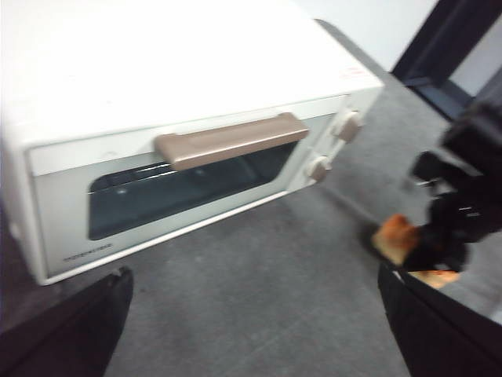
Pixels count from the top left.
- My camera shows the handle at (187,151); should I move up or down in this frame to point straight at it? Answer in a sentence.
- Judging by the wrist camera, the tool tip reaches alignment with the handle at (187,151) by moving up.
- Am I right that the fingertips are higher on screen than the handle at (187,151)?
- No.
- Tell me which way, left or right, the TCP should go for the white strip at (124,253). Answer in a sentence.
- Horizontally, the white strip at (124,253) is offset from the gripper to the left.
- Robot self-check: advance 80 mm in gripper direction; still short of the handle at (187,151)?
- yes
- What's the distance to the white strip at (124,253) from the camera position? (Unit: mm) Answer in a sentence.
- The range from the camera to the white strip at (124,253) is 352 mm.
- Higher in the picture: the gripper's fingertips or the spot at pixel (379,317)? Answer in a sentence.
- In the picture, the gripper's fingertips appear higher than the spot at pixel (379,317).
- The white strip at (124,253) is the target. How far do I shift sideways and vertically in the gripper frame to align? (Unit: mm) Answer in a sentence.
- To center the white strip at (124,253) on the tool axis, the gripper moves 132 mm to the left and 112 mm down.
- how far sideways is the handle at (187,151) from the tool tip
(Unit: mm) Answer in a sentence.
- Laterally, the handle at (187,151) lies away from the gripper tips by 48 mm to the left.
